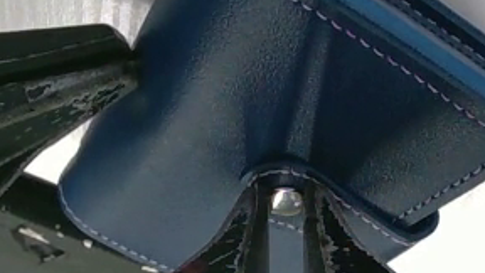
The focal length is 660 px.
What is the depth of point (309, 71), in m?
0.112
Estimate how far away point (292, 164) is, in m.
0.131
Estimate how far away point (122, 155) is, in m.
0.144
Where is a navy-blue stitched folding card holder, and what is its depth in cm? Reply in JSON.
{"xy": [293, 56], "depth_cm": 11.1}
